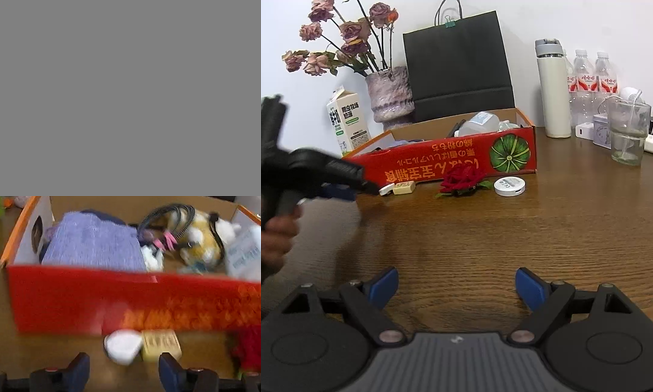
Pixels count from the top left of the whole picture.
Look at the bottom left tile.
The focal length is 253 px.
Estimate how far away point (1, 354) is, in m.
0.18
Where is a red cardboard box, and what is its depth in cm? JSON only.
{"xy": [128, 303], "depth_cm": 18.4}
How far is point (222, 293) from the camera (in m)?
0.19
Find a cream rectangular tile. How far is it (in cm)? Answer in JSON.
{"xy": [161, 344], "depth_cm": 20.1}
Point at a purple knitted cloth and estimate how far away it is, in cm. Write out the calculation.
Pixel: (94, 244)
Opposite edges: (48, 236), (139, 244)
Size in pixels = √((139 - 48)² + (244 - 236)²) = 91 px
Real size ≈ 9.7 cm
Depth = focal length × real size / size in pixels = 253 × 9.7 / 91 = 27.0 cm
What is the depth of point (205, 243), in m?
0.29
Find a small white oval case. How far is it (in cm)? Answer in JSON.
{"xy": [123, 345], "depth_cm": 19.3}
